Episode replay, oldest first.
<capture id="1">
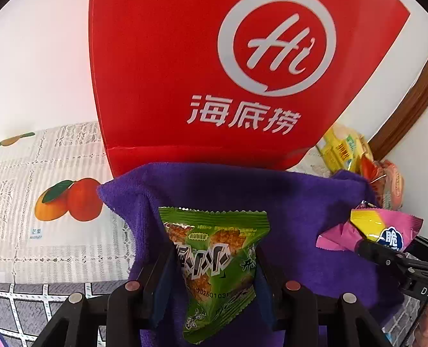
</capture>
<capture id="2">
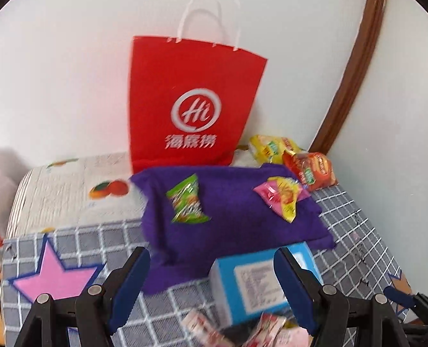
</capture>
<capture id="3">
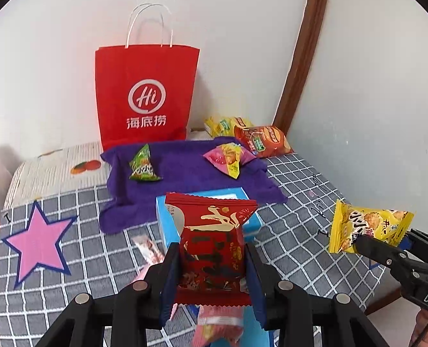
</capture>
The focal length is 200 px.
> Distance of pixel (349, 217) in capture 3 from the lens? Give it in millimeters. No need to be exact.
152
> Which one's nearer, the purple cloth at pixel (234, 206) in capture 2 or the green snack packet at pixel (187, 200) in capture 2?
green snack packet
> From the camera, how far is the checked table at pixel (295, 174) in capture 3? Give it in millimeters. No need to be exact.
549
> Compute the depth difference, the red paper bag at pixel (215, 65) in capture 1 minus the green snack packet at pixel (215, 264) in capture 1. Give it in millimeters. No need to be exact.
26
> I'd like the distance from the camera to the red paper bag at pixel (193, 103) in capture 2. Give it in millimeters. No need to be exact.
313
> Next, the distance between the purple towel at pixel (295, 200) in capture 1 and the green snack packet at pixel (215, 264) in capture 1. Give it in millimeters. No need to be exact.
160
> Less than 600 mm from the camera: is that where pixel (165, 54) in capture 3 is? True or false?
True
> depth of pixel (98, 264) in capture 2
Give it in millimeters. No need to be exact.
234
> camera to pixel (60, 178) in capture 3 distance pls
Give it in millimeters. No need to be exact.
363
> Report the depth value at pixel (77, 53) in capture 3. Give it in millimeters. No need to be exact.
332
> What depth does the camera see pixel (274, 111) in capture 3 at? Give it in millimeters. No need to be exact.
808
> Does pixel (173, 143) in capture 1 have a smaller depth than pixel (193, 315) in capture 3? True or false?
True
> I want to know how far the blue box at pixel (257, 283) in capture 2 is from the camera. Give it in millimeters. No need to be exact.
215
